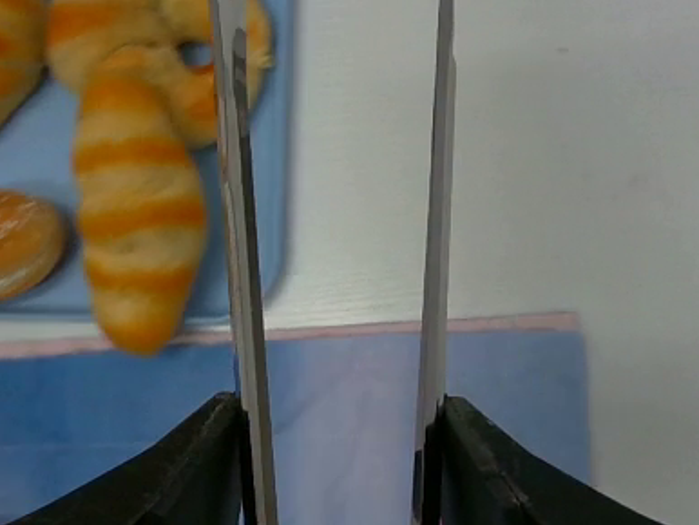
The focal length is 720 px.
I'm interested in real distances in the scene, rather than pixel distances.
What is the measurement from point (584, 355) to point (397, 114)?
0.149 metres

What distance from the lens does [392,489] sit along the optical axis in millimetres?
338

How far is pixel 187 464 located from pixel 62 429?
0.298 metres

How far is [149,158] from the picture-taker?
31.5 cm

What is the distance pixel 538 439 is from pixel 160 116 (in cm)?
22.9

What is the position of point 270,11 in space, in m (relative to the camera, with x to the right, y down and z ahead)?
(-0.041, -0.131, 0.382)

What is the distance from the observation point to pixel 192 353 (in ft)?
1.184

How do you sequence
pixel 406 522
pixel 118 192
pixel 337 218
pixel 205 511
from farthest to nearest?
pixel 337 218, pixel 406 522, pixel 118 192, pixel 205 511

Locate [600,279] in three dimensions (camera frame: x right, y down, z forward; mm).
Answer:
(118, 8, 339)

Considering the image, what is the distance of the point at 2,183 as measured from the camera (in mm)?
390

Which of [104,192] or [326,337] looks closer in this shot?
[104,192]

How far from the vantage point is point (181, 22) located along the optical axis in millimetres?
362

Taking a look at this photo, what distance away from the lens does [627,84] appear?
35.1cm

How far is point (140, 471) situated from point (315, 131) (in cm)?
29.1

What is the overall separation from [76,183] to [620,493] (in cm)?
28.6

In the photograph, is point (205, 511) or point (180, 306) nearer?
point (205, 511)

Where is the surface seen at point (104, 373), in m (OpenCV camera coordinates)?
(-0.128, 0.058, 0.365)

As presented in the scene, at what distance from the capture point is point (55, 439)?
36.4 centimetres

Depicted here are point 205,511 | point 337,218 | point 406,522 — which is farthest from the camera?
point 337,218

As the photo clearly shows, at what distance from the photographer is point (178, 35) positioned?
0.365 meters

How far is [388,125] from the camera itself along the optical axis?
1.202ft

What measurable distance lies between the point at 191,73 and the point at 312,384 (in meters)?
0.166

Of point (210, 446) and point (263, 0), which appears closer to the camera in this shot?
point (210, 446)
